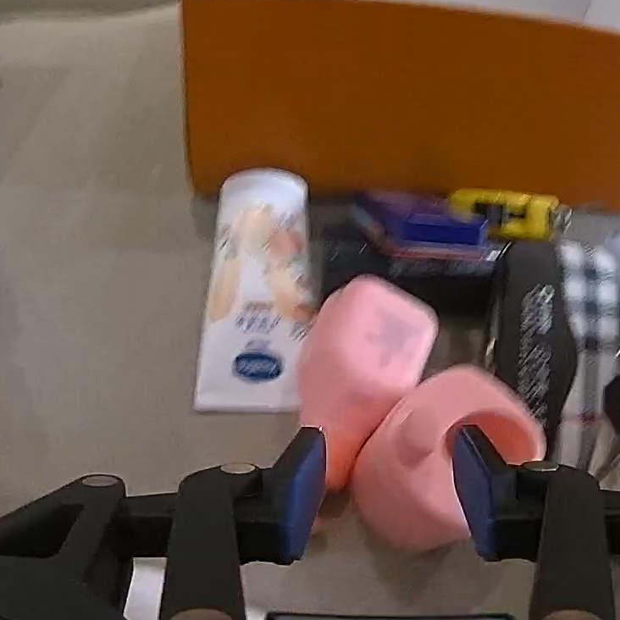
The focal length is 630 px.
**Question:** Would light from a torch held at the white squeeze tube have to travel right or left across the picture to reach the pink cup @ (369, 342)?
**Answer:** Right.

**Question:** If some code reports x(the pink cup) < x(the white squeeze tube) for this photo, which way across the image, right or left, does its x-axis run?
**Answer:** Left.

